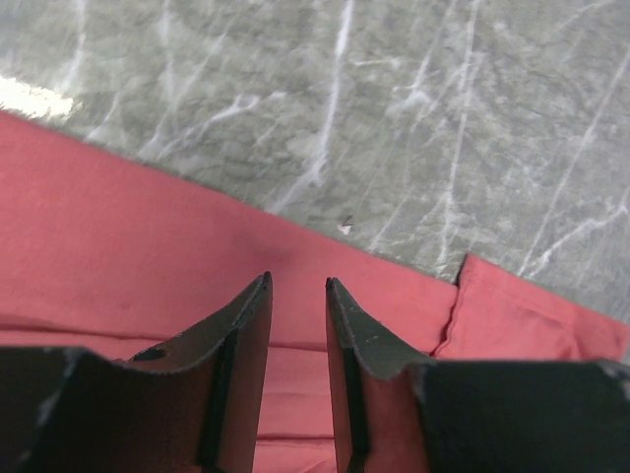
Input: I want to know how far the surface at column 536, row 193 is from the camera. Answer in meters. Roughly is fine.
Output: 0.33 meters.
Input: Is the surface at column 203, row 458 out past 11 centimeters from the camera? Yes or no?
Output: No
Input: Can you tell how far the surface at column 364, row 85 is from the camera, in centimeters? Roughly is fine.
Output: Roughly 22 centimeters.
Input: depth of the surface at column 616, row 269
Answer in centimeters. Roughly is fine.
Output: Around 44 centimeters.
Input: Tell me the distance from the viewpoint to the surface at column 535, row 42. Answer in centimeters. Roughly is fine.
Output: The camera is 29 centimeters from the surface at column 535, row 42.
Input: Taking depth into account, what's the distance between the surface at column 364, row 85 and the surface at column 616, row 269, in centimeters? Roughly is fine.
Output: My estimate is 41 centimeters.
